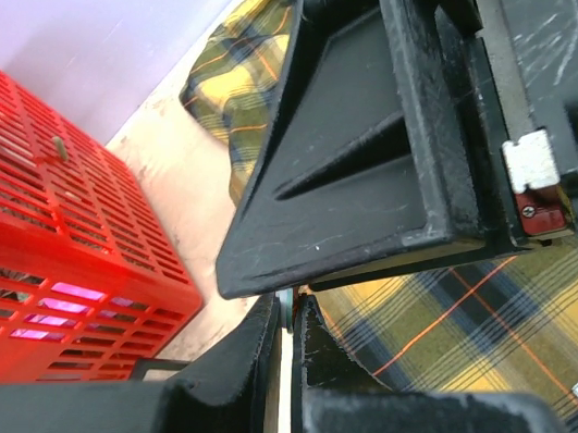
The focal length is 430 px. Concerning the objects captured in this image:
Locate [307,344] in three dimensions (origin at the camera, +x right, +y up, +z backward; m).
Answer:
(0.004, -0.029, -0.095)

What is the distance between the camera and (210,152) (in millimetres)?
495

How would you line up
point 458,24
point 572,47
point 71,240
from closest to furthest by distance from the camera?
point 572,47 → point 458,24 → point 71,240

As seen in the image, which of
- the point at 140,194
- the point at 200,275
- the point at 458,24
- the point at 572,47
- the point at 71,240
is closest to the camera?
the point at 572,47

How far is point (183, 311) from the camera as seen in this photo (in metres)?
0.394

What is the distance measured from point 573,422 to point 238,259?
24.3 cm

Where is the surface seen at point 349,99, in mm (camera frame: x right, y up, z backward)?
(14, 27, -99)

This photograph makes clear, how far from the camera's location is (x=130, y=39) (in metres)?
0.551

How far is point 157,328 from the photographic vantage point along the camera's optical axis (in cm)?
38.7

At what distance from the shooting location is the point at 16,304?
0.904 ft

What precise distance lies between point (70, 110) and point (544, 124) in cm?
60.6

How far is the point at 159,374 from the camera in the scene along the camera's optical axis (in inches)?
14.34

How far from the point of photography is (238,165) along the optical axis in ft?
1.339

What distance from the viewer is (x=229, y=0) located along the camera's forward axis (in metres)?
0.585

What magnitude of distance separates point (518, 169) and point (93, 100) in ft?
1.967

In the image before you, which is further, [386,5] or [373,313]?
[373,313]

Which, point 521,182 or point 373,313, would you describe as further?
point 373,313

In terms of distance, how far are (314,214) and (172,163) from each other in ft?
1.478

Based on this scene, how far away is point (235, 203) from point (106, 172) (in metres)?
0.149

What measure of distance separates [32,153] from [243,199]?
29.1cm

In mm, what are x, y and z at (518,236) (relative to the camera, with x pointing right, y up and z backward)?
(46, -4, -82)

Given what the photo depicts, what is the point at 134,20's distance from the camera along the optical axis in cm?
54.0

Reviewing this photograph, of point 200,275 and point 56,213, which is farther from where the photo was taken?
point 200,275
